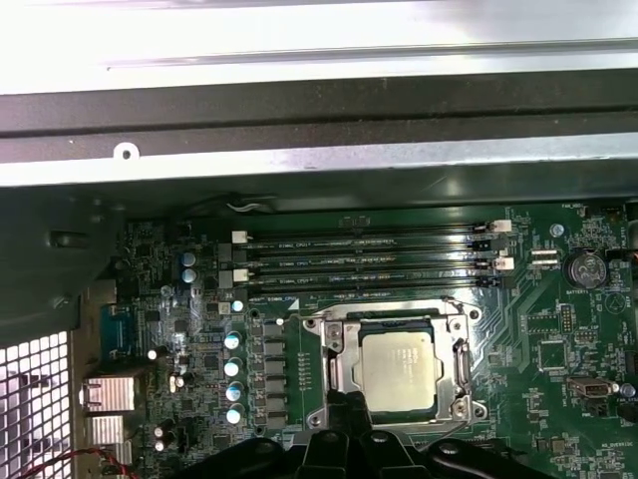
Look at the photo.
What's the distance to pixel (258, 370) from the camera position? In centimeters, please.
~22.3 cm
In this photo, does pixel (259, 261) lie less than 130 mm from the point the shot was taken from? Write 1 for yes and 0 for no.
0
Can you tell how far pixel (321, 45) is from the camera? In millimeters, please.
~254 mm
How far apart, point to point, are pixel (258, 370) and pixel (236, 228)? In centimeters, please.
~8.2 cm
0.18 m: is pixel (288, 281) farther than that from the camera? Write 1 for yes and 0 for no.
1
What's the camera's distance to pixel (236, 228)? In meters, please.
~0.226 m
